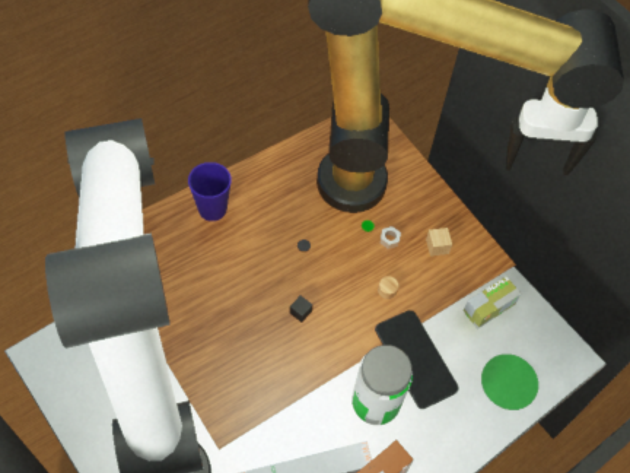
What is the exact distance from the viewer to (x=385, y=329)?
4.553 feet

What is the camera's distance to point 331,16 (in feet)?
3.61

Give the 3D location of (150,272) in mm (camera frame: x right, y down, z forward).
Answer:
(-152, 33, 788)

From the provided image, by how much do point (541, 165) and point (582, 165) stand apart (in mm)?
109

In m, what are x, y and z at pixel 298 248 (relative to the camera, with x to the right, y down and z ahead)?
(-0.029, 0.021, 1.464)

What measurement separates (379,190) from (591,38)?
473mm

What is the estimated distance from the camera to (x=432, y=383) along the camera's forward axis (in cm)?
134.5

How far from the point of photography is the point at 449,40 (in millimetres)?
1143

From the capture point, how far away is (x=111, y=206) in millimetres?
912

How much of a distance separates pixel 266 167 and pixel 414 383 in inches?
19.04

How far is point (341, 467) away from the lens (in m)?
1.24

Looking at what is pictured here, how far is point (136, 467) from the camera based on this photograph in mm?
1059

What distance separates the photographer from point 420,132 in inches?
101.06

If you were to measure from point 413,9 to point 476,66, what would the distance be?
0.49 metres

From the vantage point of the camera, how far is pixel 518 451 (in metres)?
2.09

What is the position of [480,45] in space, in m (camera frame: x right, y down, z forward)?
(0.229, -0.264, 1.146)
